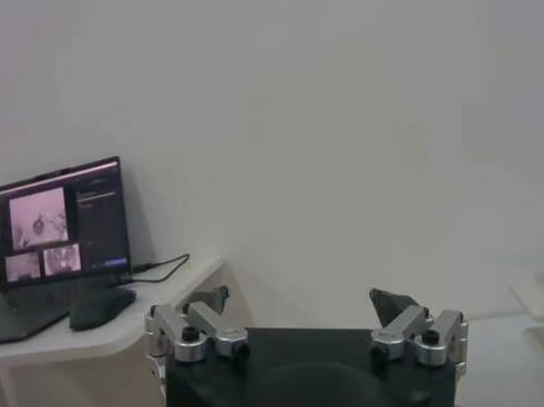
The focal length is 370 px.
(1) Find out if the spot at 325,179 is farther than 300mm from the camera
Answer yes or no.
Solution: yes
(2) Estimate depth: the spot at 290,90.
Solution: Estimated at 719mm.
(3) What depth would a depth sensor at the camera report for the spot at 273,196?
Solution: Roughly 748mm from the viewpoint.
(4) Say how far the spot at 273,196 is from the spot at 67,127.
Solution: About 517mm, straight-line.
